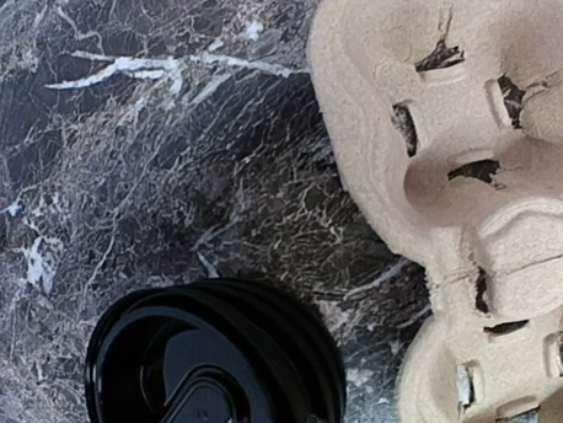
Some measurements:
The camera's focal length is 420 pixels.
How much distance separates the camera from point (0,272) (centimetres)? Answer: Around 20.1 cm.
I'd like the distance from the camera to point (205,51). Measure in centimetres. Answer: Around 17.6 cm.
Less than 7 cm from the camera: is that where point (417,188) is? True or false? Answer: False.
